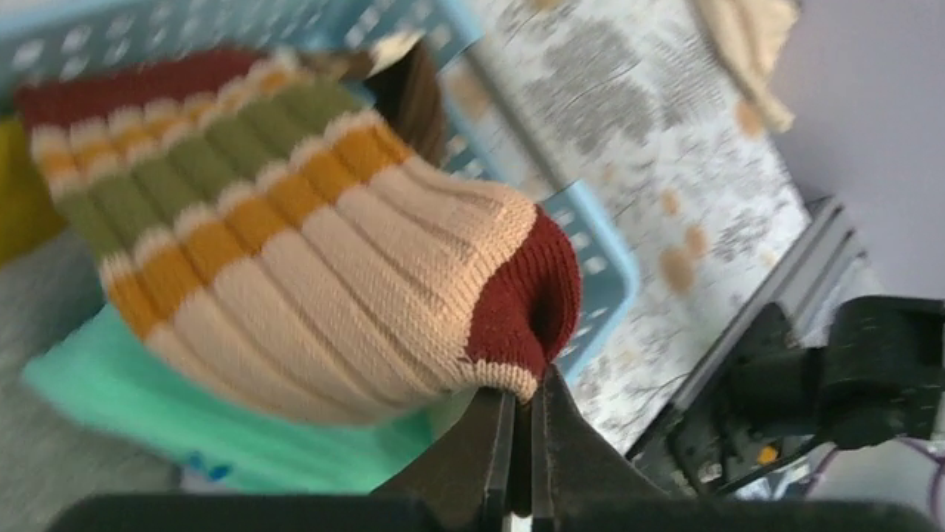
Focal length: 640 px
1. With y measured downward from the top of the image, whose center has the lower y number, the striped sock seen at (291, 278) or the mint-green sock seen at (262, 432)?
the striped sock
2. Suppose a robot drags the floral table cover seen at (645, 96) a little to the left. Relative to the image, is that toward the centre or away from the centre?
toward the centre
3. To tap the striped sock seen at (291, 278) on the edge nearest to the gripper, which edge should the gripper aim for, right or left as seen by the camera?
right
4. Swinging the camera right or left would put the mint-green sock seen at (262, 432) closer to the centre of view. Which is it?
left
